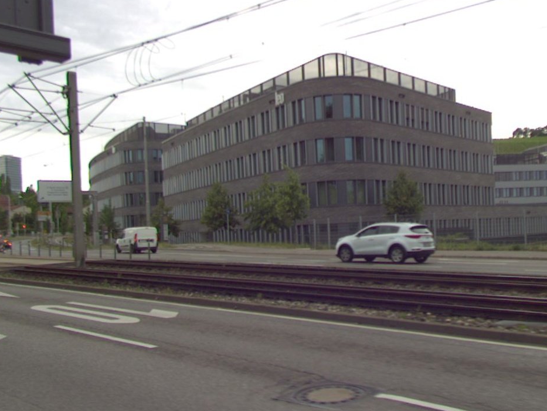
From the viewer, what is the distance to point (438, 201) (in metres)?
58.5

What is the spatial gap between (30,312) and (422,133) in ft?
165

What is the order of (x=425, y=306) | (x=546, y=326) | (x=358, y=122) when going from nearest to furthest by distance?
(x=546, y=326), (x=425, y=306), (x=358, y=122)

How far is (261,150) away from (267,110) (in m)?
3.76

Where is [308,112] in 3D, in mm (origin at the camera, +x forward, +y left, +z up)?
(51386, -3178, 7912)

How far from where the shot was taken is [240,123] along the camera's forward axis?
61.1 metres

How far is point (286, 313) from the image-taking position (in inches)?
409

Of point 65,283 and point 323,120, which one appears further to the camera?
point 323,120

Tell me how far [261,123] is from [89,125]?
109 feet

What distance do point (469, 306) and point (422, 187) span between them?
48829 millimetres

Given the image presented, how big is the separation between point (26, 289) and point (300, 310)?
10.3 meters

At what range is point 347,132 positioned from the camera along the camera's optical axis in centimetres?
5043

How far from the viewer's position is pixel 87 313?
1150cm

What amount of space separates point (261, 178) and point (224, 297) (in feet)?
148

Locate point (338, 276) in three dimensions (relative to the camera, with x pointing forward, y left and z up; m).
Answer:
(15.99, -1.81, -1.91)

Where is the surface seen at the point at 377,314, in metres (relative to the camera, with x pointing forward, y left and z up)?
(9.39, -1.70, -1.72)

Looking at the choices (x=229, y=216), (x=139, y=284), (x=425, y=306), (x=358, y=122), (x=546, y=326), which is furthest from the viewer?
(x=229, y=216)

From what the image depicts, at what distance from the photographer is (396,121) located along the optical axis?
54.5 metres

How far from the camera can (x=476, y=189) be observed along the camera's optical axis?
213ft

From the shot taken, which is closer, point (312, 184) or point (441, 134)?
point (312, 184)

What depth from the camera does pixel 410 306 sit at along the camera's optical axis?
10.1 meters

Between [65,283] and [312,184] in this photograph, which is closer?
[65,283]

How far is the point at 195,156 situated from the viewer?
235 ft
